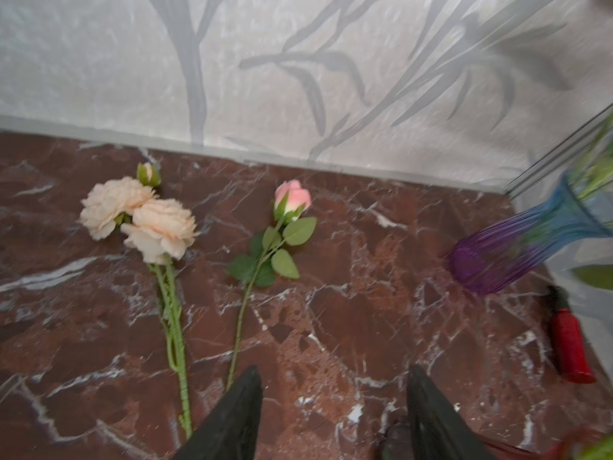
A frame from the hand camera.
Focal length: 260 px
How far is the peach double rose located at (140,219) from where the picture was taken (millimeters)? Roughly is fine. Reply in plain English.
The distance from the camera to the peach double rose located at (140,219) is 288mm.

how far left or right do the fingers have to go to be in line with the peach double rose located at (140,219)
I need it in millimeters. Roughly is fine. Reply in plain English.
The left/right gap between the gripper fingers and the peach double rose located at (140,219) measures 211mm to the left.

